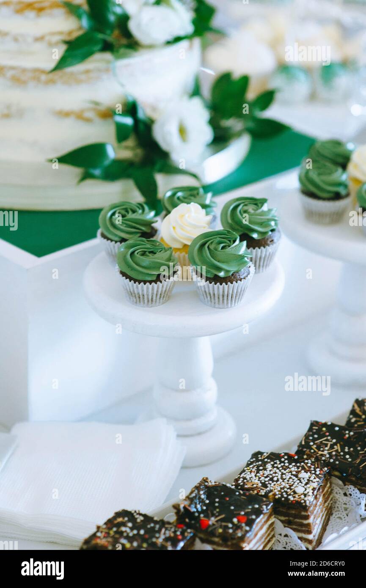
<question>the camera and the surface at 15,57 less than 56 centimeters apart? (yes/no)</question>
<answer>no</answer>
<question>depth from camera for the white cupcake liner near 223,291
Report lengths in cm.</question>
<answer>107.7 centimeters</answer>
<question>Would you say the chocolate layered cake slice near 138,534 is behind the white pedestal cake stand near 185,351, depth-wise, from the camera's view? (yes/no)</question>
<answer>no</answer>
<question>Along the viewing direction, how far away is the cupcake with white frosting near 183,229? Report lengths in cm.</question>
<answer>112.6 centimeters</answer>
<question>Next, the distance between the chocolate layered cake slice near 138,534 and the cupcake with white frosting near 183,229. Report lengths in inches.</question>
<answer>12.4 inches</answer>
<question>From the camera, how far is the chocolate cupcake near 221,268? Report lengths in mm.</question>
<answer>1070 millimeters</answer>
